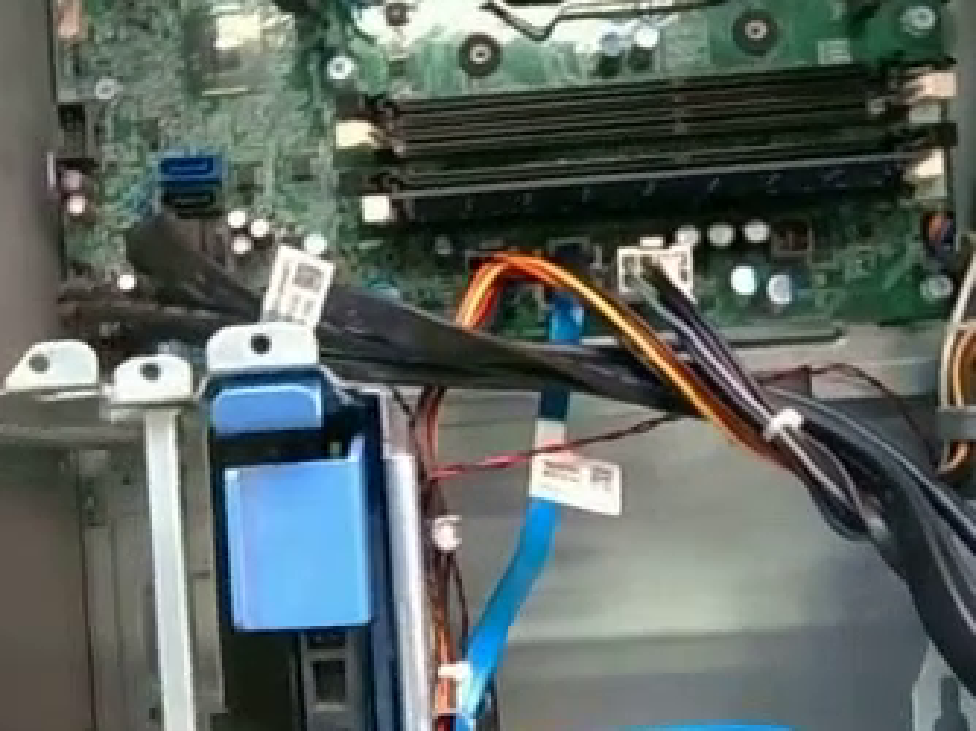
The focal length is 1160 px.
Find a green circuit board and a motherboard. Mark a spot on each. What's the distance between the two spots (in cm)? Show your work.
Green circuit board: pixel (176, 48), depth ≈ 32.3 cm
Motherboard: pixel (398, 30), depth ≈ 31.9 cm
Offset in the image plane ≈ 6.2 cm
Depth offset = 32.3 - 31.9 = 0.4 cm
Total distance = √(offset in the image plane² + depth offset²) = √(6.2² + 0.4²) = 6.2 cm
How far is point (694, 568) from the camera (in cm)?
33.4
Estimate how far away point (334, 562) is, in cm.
18.3
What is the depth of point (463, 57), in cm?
31.6
